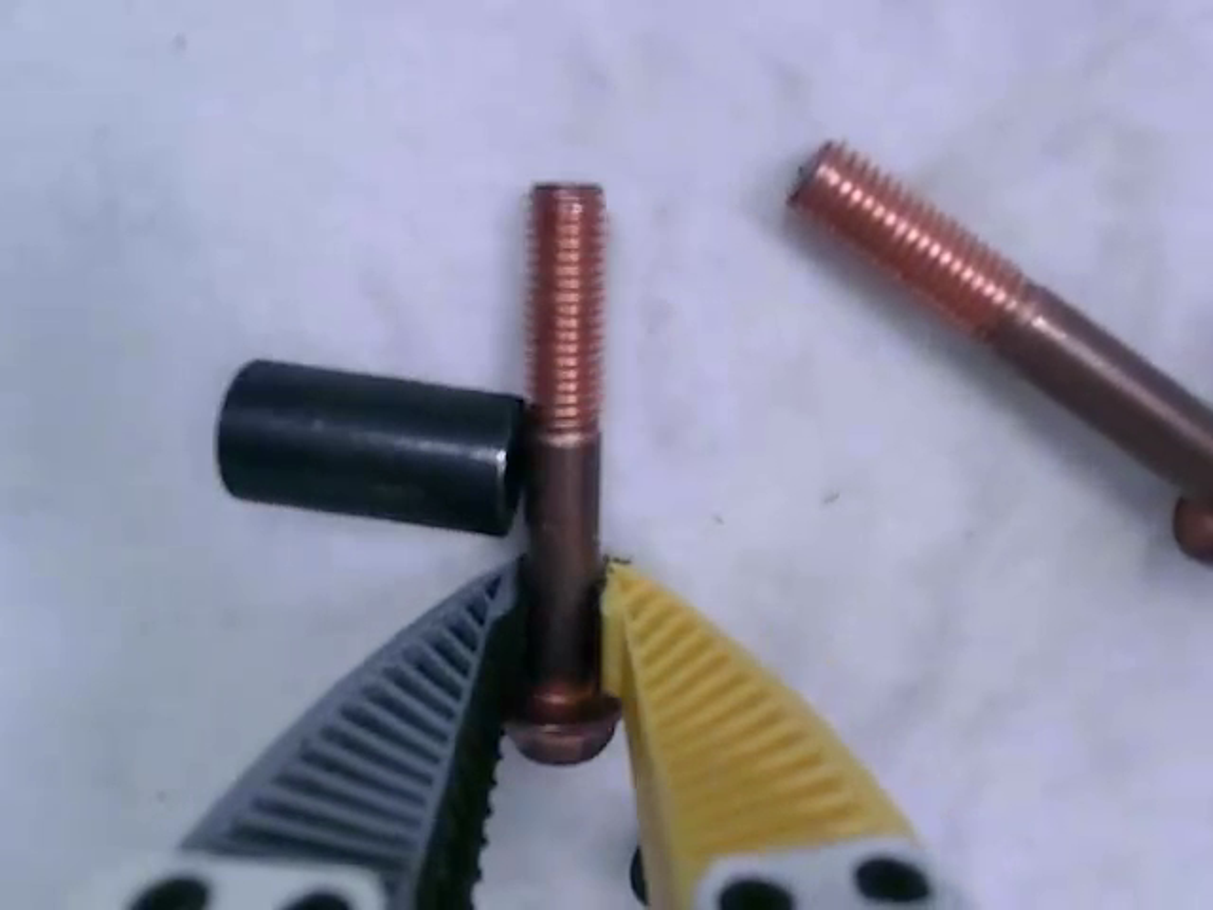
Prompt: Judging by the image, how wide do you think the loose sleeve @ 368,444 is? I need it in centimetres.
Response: 1.8 cm, roughly.

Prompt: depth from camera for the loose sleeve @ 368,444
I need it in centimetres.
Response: Roughly 10.1 cm from the viewpoint.

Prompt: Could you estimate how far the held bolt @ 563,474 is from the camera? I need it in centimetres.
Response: Roughly 10.7 cm.

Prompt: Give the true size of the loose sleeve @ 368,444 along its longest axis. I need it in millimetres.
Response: Probably 36 mm.

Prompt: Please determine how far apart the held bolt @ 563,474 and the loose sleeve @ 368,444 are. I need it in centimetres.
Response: Just about 2.4 cm.

